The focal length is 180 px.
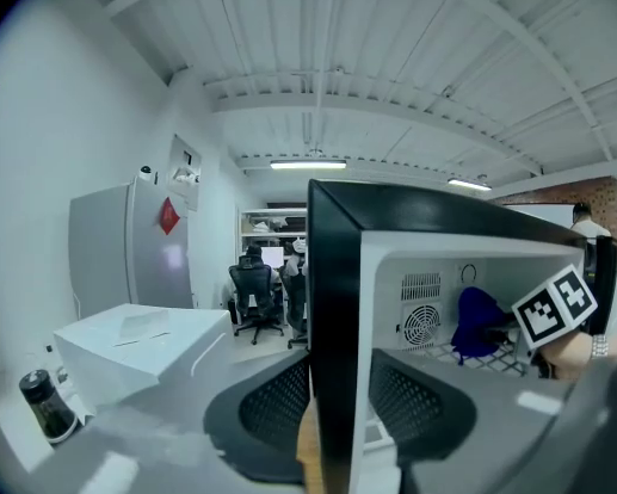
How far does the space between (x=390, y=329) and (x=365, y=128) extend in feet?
9.183

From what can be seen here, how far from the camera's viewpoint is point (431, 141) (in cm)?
218.3

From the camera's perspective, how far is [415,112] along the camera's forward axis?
169.3cm

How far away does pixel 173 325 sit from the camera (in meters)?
0.377

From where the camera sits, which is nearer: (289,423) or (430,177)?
(289,423)

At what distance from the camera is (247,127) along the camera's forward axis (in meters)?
2.387

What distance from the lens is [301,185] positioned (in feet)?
11.972

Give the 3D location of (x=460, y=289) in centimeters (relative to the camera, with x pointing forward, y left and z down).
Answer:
(28.1, -30.5, 8.4)

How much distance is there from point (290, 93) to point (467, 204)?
2446 mm

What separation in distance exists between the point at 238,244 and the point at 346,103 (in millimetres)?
2705

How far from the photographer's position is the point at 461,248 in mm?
75

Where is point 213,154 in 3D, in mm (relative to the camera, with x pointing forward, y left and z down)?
(2055, 1209, -1150)

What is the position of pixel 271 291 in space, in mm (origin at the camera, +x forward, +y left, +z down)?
(2393, 507, 600)

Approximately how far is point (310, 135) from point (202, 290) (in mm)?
2632

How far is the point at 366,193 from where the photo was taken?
70mm

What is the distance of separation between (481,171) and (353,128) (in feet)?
9.121

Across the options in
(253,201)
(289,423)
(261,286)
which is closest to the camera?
(289,423)

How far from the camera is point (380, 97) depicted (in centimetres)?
164.8

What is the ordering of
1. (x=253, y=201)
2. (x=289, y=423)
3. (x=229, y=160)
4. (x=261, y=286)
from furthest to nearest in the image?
(x=253, y=201) → (x=229, y=160) → (x=261, y=286) → (x=289, y=423)

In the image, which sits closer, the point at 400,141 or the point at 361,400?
the point at 361,400

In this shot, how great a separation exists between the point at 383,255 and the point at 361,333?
0.040 m

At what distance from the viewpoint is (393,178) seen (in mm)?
3301

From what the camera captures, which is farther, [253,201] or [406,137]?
[253,201]
